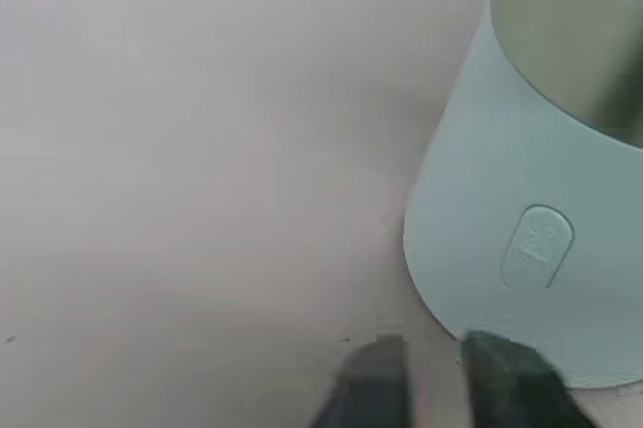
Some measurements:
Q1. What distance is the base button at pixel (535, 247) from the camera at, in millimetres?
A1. 120mm, roughly.

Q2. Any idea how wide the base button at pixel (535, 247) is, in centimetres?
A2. Approximately 1.0cm.

